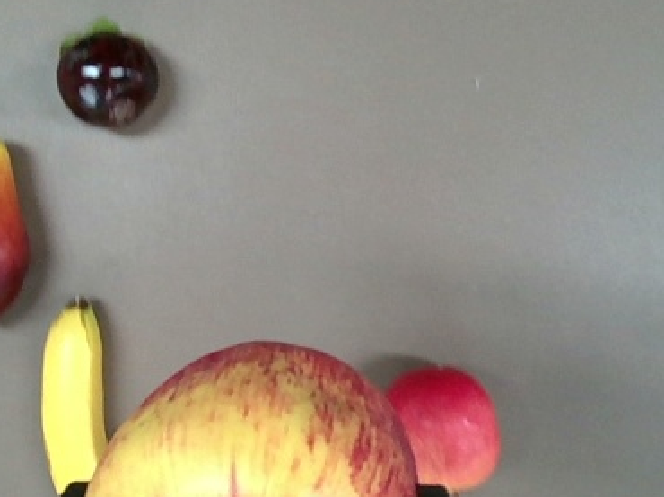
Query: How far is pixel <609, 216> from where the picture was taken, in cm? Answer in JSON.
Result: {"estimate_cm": 47.1}
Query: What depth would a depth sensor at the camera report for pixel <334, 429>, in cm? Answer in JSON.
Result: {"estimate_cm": 12.8}
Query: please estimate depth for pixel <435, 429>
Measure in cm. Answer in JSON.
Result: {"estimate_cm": 40.8}
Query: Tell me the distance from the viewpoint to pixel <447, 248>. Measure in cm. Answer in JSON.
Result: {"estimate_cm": 46.9}
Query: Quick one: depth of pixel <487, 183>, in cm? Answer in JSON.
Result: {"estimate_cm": 46.7}
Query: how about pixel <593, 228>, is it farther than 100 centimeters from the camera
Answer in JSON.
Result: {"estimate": false}
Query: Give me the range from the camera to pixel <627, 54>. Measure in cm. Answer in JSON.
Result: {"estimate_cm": 46.5}
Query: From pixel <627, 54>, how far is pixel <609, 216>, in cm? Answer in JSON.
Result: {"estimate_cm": 10.6}
